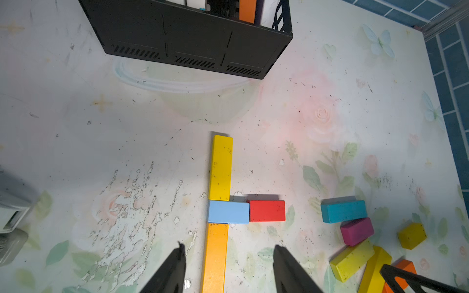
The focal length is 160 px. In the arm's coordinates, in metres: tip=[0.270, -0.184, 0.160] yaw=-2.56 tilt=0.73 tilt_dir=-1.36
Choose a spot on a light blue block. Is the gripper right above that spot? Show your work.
Light blue block: at (225, 212)
Spot straight below the gripper: (198, 212)
Gap right in the image ≈ 0.037 m
Gap up in the image ≈ 0.001 m
Image right, in the arm's axes = (cos(yaw), sin(yaw)) = (cos(-2.56), sin(-2.56)) = (-0.836, -0.549)
Image up, in the arm's axes = (-sin(yaw), cos(yaw)) = (0.549, -0.836)
Move = gap right × image right + gap up × image up = 0.037 × (-0.836, -0.549) + 0.001 × (0.549, -0.836) = (-0.030, -0.021) m
Target = tip + move = (0.270, -0.184) + (-0.030, -0.021) = (0.240, -0.205) m
Length of the move = √((-0.030)² + (-0.021)²) = 0.037 m
Lined up (within 0.02 m)? 0.037 ≥ 0.02, so no
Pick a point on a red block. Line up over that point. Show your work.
Red block: at (266, 211)
Spot straight below the gripper: (198, 212)
Gap right in the image ≈ 0.100 m
Gap up in the image ≈ 0.000 m
Image right, in the arm's axes = (cos(yaw), sin(yaw)) = (cos(-2.56), sin(-2.56)) = (-0.836, -0.549)
Image up, in the arm's axes = (-sin(yaw), cos(yaw)) = (0.549, -0.836)
Move = gap right × image right + gap up × image up = 0.100 × (-0.836, -0.549) + 0.000 × (0.549, -0.836) = (-0.084, -0.055) m
Target = tip + move = (0.270, -0.184) + (-0.084, -0.055) = (0.186, -0.239) m
Length of the move = √((-0.084)² + (-0.055)²) = 0.100 m
Lined up before moving (within 0.02 m)? 0.100 ≥ 0.02, so no
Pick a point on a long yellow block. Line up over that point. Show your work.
Long yellow block: at (347, 263)
Spot straight below the gripper: (198, 212)
Gap right in the image ≈ 0.252 m
Gap up in the image ≈ -0.084 m
Image right, in the arm's axes = (cos(yaw), sin(yaw)) = (cos(-2.56), sin(-2.56)) = (-0.836, -0.549)
Image up, in the arm's axes = (-sin(yaw), cos(yaw)) = (0.549, -0.836)
Move = gap right × image right + gap up × image up = 0.252 × (-0.836, -0.549) + (-0.084) × (0.549, -0.836) = (-0.257, -0.068) m
Target = tip + move = (0.270, -0.184) + (-0.257, -0.068) = (0.013, -0.252) m
Length of the move = √((-0.257)² + (-0.068)²) = 0.266 m
Lined up before moving (within 0.02 m)? 0.266 ≥ 0.02, so no
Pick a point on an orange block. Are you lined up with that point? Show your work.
Orange block: at (406, 265)
Spot straight below the gripper: (198, 212)
Gap right in the image ≈ 0.398 m
Gap up in the image ≈ -0.103 m
Image right, in the arm's axes = (cos(yaw), sin(yaw)) = (cos(-2.56), sin(-2.56)) = (-0.836, -0.549)
Image up, in the arm's axes = (-sin(yaw), cos(yaw)) = (0.549, -0.836)
Move = gap right × image right + gap up × image up = 0.398 × (-0.836, -0.549) + (-0.103) × (0.549, -0.836) = (-0.389, -0.132) m
Target = tip + move = (0.270, -0.184) + (-0.389, -0.132) = (-0.119, -0.316) m
Length of the move = √((-0.389)² + (-0.132)²) = 0.411 m
Lined up (within 0.02 m)? 0.411 ≥ 0.02, so no
